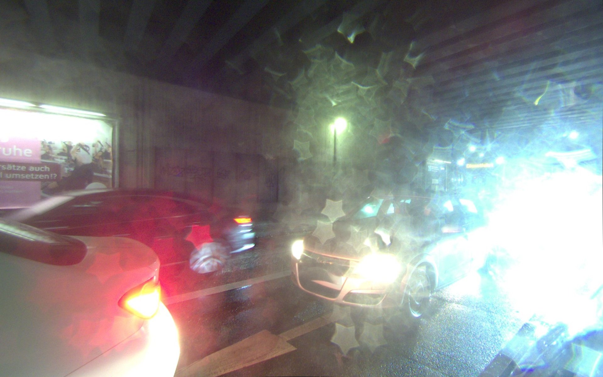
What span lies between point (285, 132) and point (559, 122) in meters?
17.0

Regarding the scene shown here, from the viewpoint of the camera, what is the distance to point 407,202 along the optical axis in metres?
5.48

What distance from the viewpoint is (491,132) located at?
2257 centimetres

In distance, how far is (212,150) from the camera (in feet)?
39.2

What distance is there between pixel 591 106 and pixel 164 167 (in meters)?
19.1

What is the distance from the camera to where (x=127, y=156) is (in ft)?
32.7

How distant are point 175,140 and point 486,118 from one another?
16810 millimetres

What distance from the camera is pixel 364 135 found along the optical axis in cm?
1840

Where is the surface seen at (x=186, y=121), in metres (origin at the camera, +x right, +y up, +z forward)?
(-3.99, 2.20, 11.24)

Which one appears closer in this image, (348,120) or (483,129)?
(348,120)

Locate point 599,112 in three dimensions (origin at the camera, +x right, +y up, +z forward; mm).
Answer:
(15485, 3595, 15972)

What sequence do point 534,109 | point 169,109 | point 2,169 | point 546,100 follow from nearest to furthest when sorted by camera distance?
point 2,169
point 169,109
point 546,100
point 534,109

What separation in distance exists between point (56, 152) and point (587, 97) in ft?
64.9

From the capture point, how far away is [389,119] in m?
18.5

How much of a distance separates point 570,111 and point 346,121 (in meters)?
11.3

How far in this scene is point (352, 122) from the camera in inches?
771

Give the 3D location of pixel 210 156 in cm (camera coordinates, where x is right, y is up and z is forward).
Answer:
(-331, 102, 1187)

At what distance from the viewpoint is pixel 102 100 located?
9.48m

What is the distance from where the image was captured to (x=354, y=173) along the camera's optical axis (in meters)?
17.8

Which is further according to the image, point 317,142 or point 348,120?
point 348,120

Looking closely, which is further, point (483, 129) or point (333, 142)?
point (483, 129)

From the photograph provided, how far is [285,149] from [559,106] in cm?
1322

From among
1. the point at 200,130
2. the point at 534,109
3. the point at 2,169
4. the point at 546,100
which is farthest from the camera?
the point at 534,109
